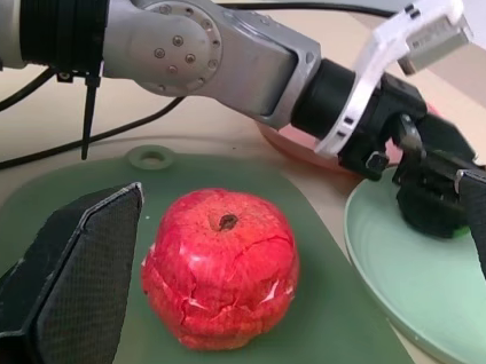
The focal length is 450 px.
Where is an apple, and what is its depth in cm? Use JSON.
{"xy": [220, 266], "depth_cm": 19.0}
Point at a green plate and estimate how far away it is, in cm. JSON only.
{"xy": [426, 281], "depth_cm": 28.3}
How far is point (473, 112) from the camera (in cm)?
53.3
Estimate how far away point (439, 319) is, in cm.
25.8
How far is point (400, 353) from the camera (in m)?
0.238
